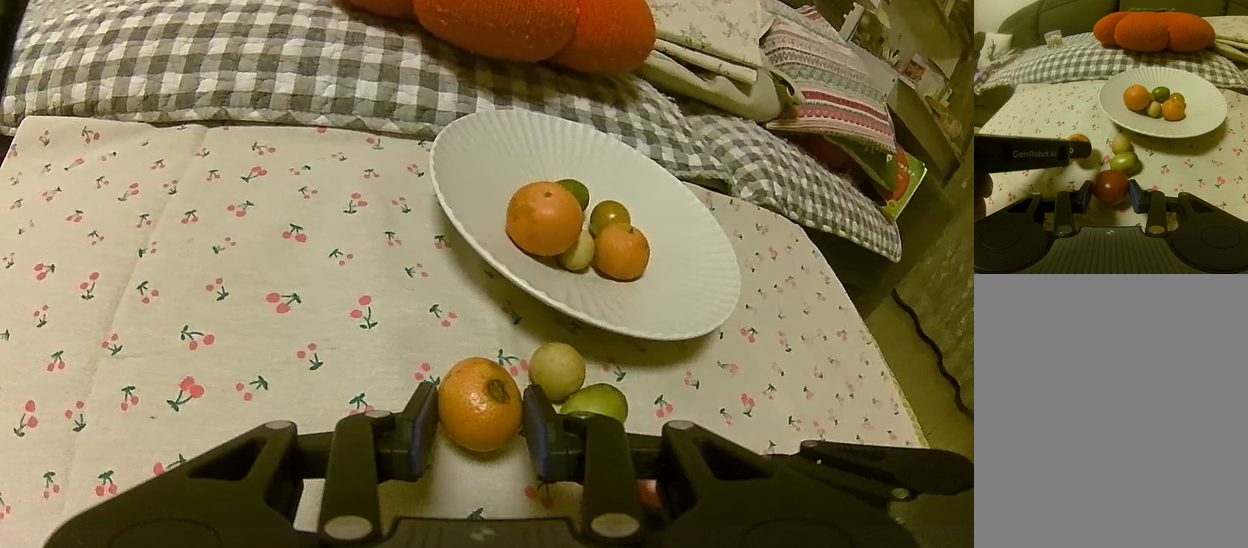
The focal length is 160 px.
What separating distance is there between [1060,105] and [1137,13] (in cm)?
29.8

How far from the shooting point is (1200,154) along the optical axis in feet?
0.606

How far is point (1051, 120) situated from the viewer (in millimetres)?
287

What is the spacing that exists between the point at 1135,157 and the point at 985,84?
0.771 metres

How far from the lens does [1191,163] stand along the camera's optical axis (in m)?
0.176

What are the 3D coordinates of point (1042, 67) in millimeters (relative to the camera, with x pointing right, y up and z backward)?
(-202, 209, -409)

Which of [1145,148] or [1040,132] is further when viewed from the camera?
[1040,132]

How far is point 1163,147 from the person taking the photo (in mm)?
202

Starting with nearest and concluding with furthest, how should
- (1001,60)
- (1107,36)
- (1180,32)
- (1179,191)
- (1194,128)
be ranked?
1. (1179,191)
2. (1194,128)
3. (1180,32)
4. (1107,36)
5. (1001,60)

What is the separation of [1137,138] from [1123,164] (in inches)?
2.31

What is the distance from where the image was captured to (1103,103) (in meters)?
0.230

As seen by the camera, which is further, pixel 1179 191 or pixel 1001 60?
pixel 1001 60

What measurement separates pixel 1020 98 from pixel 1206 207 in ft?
1.563

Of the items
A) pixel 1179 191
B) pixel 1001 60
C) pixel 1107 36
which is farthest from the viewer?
pixel 1001 60

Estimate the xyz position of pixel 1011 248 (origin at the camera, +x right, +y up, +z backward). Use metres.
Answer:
(-0.036, -0.039, -0.037)

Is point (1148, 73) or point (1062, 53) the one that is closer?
point (1148, 73)

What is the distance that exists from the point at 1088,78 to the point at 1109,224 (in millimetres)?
326

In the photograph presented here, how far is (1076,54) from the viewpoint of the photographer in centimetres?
38.9

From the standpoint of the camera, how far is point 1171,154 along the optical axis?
0.192 m

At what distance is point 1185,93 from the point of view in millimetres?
263

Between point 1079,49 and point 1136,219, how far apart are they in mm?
441

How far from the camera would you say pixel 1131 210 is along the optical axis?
0.495ft

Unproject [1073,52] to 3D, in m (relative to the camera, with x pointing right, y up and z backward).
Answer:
(-0.107, 0.246, -0.398)
